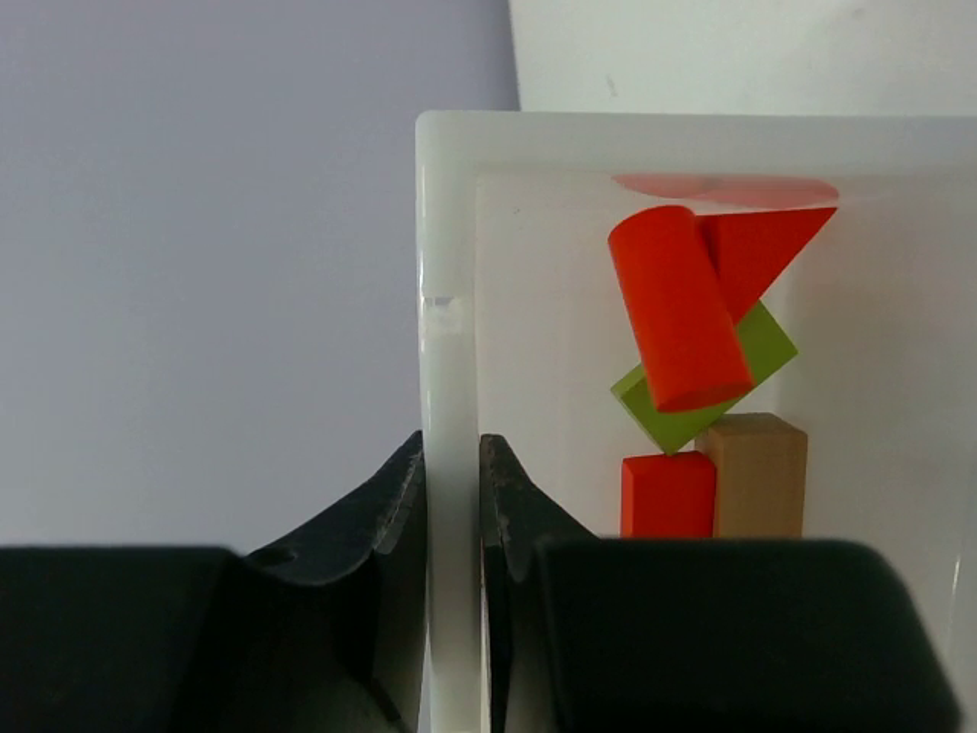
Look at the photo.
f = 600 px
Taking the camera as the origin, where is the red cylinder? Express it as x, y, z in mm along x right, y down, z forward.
[50, -4, 141]

